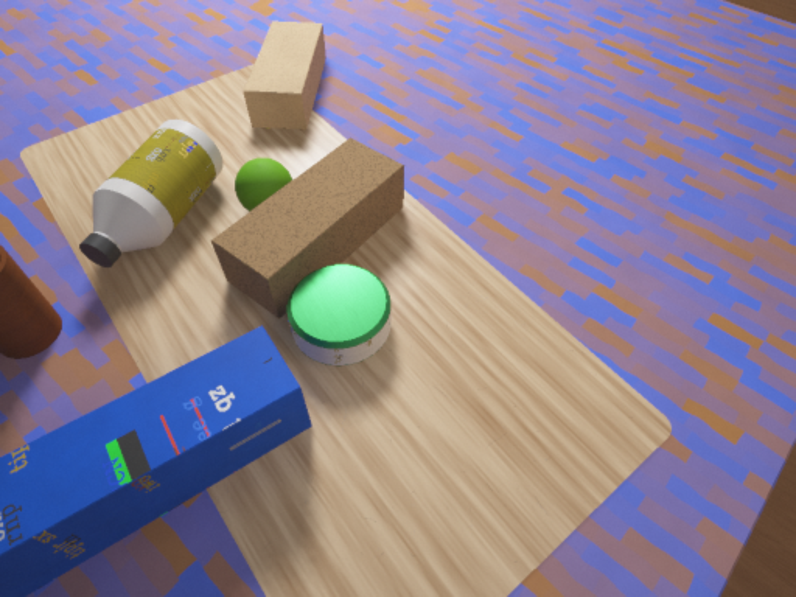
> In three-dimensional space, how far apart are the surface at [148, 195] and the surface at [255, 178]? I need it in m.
0.094
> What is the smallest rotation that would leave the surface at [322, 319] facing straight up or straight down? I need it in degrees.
0
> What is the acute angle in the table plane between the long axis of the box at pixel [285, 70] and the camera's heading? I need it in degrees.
3
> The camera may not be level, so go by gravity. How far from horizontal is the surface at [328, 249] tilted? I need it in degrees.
90
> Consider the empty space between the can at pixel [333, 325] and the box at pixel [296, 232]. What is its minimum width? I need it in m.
0.004
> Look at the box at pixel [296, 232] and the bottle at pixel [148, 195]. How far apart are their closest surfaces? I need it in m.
0.065
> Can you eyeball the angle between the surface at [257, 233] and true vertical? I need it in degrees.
90
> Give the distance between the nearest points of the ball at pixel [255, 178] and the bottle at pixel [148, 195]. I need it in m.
0.029
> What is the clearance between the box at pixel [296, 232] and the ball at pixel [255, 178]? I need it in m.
0.010
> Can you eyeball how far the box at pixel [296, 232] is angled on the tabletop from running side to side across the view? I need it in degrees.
52
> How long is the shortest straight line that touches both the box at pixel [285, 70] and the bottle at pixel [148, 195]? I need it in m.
0.095
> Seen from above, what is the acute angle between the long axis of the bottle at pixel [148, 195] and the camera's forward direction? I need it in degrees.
18
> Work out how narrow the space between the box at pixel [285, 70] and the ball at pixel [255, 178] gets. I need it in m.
0.104
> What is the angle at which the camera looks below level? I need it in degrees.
53
